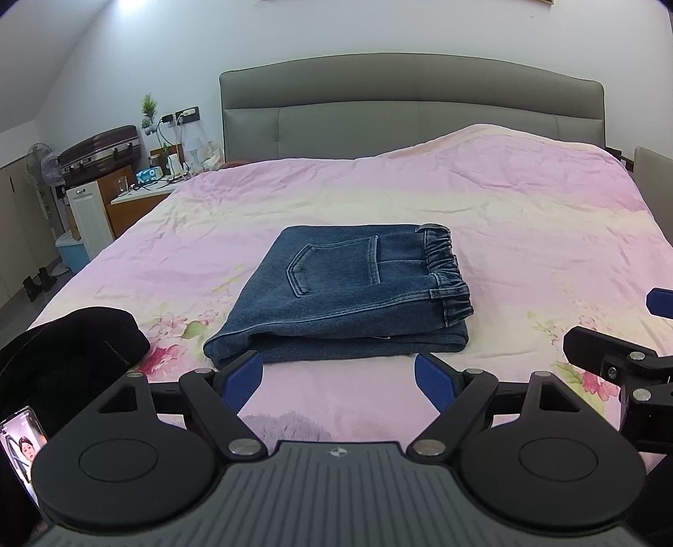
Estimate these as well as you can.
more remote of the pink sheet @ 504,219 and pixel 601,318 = the pink sheet @ 504,219
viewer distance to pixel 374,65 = 1064 mm
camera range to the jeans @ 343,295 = 361 mm
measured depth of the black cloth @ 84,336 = 287 mm
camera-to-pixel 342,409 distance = 288 mm
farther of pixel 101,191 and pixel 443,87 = pixel 101,191
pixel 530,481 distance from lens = 43 mm
